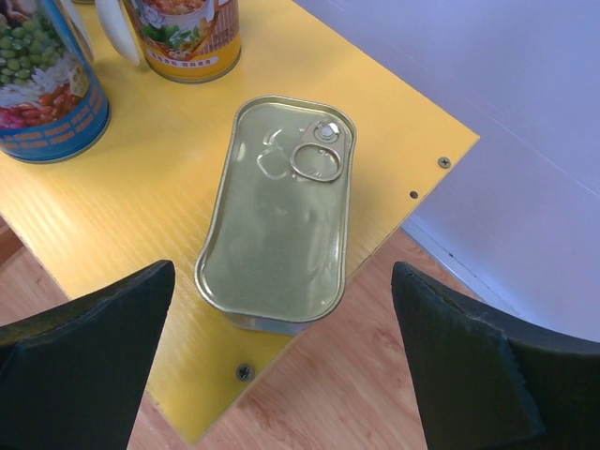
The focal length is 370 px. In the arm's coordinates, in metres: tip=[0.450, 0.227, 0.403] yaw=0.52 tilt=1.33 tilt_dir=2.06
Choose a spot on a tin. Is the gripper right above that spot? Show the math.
Tin: pixel (281, 211)
Going straight down, the gripper lands at: (281, 270)
Gap right in the picture: about -0.001 m
Gap up in the picture: about 0.020 m
Picture right, in the arm's axes = (cos(yaw), sin(yaw)) = (cos(0.52), sin(0.52)) = (0.868, 0.497)
Picture up, in the arm's axes = (-sin(yaw), cos(yaw)) = (-0.497, 0.868)
Move = gap right * picture right + gap up * picture up = -0.001 * (0.868, 0.497) + 0.020 * (-0.497, 0.868) = (-0.011, 0.017) m
New position = tip + move = (0.450, 0.227) + (-0.011, 0.017) = (0.439, 0.244) m
Length of the move = sqrt((-0.011)^2 + 0.017^2) = 0.02025 m
Lined up (within 0.02 m)? 0.02025 >= 0.02, so no
